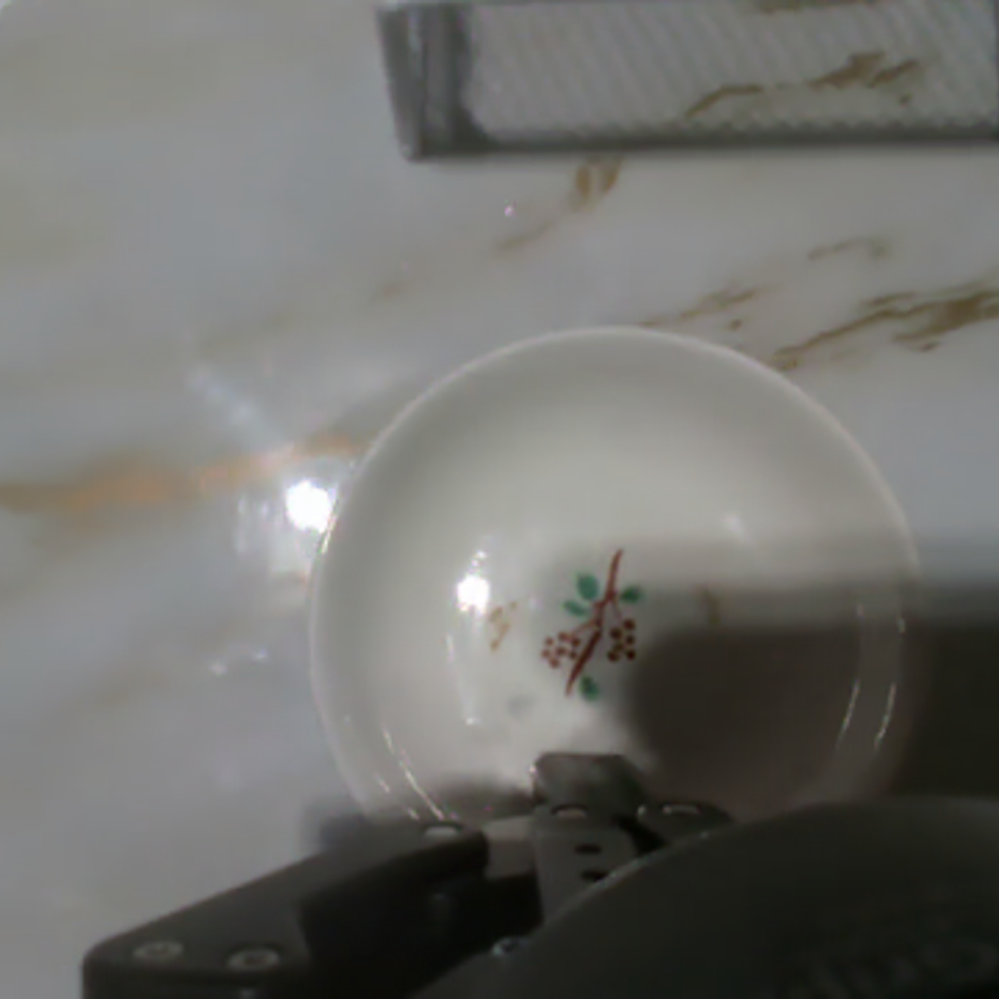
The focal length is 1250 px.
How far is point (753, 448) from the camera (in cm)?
21.3
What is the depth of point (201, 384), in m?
0.238
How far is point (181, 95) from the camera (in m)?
0.242
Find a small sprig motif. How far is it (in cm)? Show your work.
Position in the image: (600, 606)
Endpoints: (561, 606), (633, 642)
Size in the image = √((633 - 561)² + (642 - 606)²) = 80 px
Real size ≈ 1.4 cm
Depth = focal length × real size / size in the image = 1250 × 1.4 / 80 = 21.9 cm
